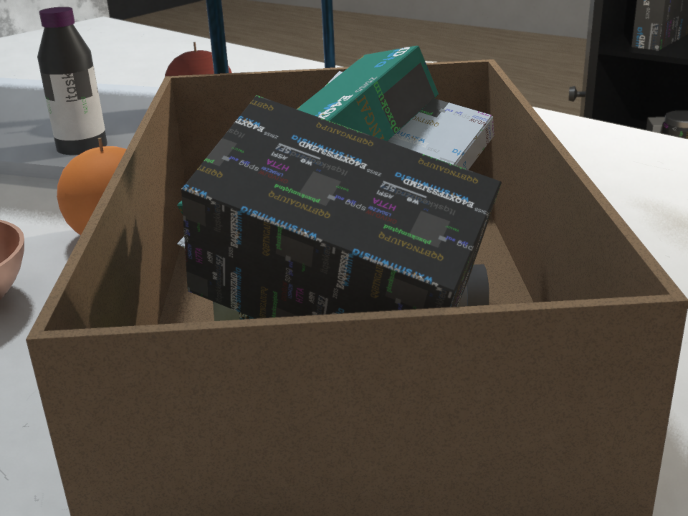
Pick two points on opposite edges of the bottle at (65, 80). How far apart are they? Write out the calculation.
Real size ~ 4.8 cm
Edge pixels: (43, 85), (94, 75)
Size in the image = sqrt((94 - 43)**2 + (85 - 75)**2) = 52 px
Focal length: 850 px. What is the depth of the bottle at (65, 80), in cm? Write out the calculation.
Depth = focal length * real size / size in the image = 850 * 4.8 / 52 = 78.5 cm
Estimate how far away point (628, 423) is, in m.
0.361
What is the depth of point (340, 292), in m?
0.365
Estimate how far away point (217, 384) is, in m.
0.341
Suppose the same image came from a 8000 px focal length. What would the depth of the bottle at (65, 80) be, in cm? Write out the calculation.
Depth = focal length * real size / size in the image = 8000 * 4.8 / 52 = 738.5 cm
